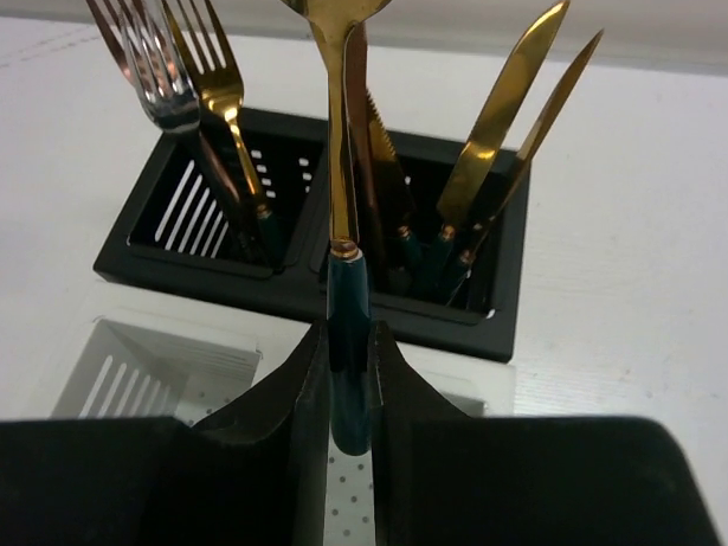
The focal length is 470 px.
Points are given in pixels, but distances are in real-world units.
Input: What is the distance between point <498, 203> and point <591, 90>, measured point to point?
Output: About 27.6 centimeters.
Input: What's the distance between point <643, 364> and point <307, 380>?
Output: About 29.6 centimeters.
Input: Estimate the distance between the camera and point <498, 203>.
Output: About 21.9 centimeters.
